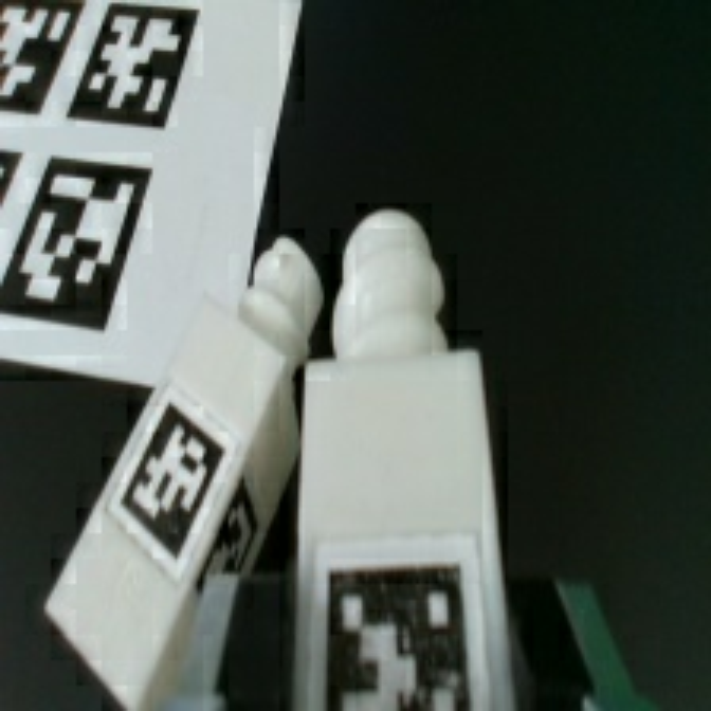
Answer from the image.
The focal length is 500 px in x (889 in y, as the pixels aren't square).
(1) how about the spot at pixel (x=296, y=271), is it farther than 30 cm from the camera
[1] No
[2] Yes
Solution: [1]
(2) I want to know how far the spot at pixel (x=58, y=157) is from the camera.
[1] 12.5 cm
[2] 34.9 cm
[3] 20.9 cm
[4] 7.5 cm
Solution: [3]
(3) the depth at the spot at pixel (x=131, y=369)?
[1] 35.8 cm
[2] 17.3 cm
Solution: [2]
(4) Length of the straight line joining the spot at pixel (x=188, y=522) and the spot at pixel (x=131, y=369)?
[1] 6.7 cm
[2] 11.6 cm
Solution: [1]
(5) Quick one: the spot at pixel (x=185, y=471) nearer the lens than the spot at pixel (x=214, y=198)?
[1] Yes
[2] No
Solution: [1]
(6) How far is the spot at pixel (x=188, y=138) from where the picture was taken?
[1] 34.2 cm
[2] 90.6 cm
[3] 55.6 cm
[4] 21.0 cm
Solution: [4]
